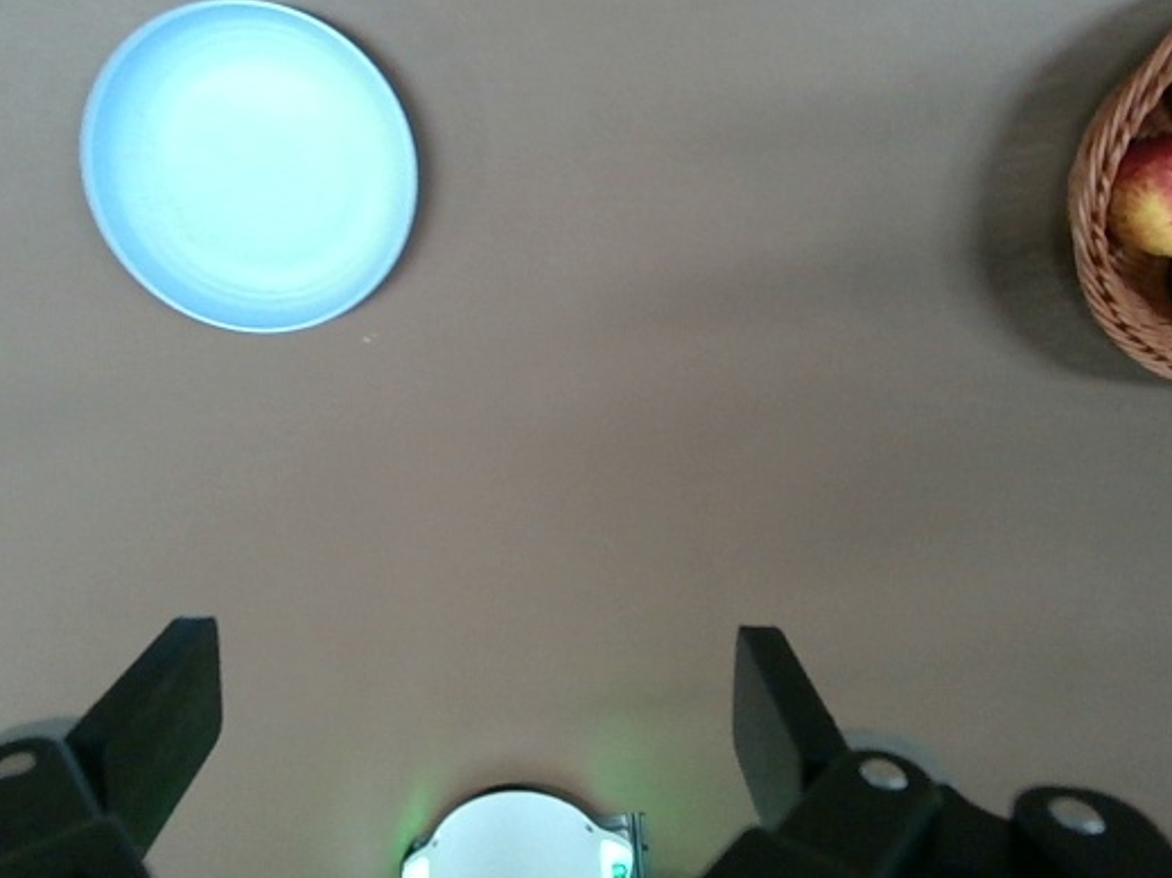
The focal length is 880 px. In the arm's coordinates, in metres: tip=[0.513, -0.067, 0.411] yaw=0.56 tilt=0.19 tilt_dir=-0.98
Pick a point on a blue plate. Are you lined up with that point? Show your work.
Blue plate: at (247, 154)
Where the gripper would land: (512, 263)
Error right in the picture: about -0.163 m
Error up in the picture: about 0.074 m
Picture right, in the arm's axes = (cos(yaw), sin(yaw)) = (cos(0.56), sin(0.56)) = (0.847, 0.531)
Picture up, in the arm's axes = (-sin(yaw), cos(yaw)) = (-0.531, 0.847)
Move = error right * picture right + error up * picture up = -0.163 * (0.847, 0.531) + 0.074 * (-0.531, 0.847) = (-0.177, -0.024) m
New position = tip + move = (0.513, -0.067) + (-0.177, -0.024) = (0.336, -0.091) m
Length of the move = sqrt((-0.177)^2 + (-0.024)^2) = 0.179 m
Lined up (within 0.02 m)? 0.179 >= 0.02, so no
